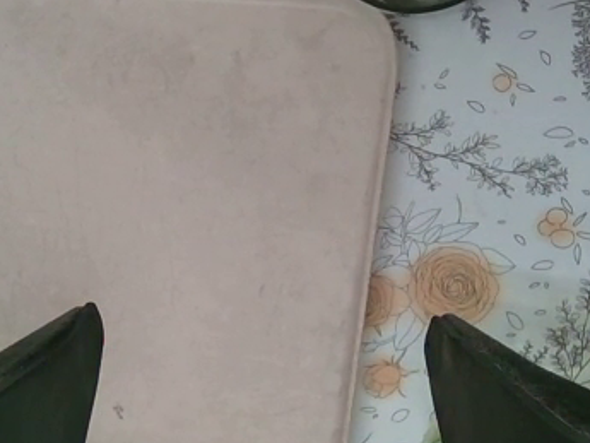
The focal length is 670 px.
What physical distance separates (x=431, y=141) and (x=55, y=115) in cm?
19.2

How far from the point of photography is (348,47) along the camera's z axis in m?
0.303

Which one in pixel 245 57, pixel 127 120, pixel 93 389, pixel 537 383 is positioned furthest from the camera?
pixel 127 120

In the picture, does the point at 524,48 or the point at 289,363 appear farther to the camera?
the point at 289,363

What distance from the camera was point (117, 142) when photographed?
0.341 metres

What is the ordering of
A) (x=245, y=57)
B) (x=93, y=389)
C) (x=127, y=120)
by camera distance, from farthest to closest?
1. (x=127, y=120)
2. (x=245, y=57)
3. (x=93, y=389)

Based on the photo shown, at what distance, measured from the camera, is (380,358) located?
1.058 ft

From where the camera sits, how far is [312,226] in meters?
0.319

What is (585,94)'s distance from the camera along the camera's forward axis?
0.284 metres

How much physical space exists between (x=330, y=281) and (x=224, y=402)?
0.088 meters

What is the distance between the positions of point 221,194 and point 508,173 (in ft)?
0.437

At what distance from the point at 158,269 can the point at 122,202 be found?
3.9 cm

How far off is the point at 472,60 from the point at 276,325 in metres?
0.153

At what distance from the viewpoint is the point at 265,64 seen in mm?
315

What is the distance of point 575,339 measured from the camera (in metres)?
0.298

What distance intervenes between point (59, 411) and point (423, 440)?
0.783ft

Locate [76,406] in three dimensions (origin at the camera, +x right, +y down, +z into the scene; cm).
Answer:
(-4.3, 3.6, 12.8)

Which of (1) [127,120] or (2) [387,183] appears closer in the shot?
(2) [387,183]

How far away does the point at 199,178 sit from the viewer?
0.331 metres

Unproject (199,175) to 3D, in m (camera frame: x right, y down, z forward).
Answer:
(-0.047, -0.023, 0.331)

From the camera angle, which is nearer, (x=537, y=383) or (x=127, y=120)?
(x=537, y=383)

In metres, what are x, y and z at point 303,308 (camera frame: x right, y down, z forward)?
(0.004, 0.042, 0.326)

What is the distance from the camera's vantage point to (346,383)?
1.064ft
